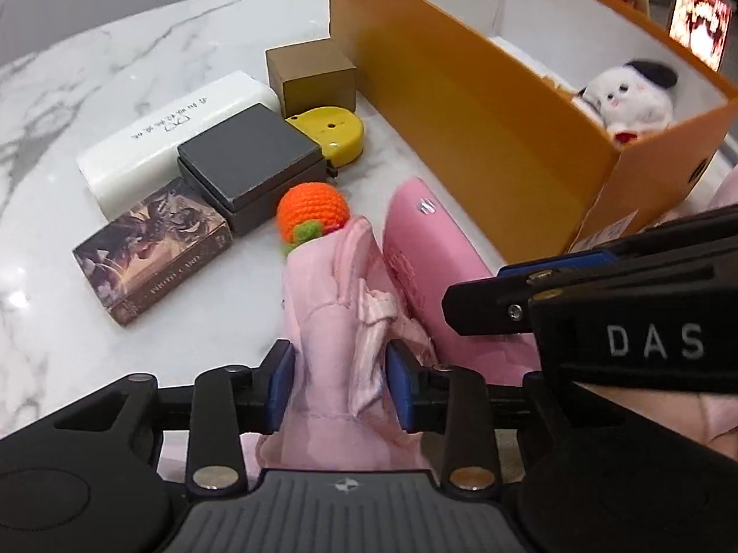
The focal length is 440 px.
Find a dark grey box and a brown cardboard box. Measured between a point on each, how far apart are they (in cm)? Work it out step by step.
Dark grey box: at (251, 165), depth ≈ 25.9 cm
Brown cardboard box: at (313, 75), depth ≈ 31.0 cm
Difference in the image plane ≈ 8.5 cm
Depth difference = 31.0 - 25.9 = 5.1 cm
Distance = sqrt(difference in the image plane^2 + depth difference^2) = sqrt(8.5^2 + 5.1^2) = 9.9 cm
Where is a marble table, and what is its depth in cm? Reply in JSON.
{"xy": [23, 148], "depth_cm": 32.2}
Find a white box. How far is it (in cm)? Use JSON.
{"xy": [169, 136], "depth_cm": 27.7}
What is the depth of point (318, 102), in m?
0.329
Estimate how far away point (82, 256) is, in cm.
22.7
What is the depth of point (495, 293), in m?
0.133
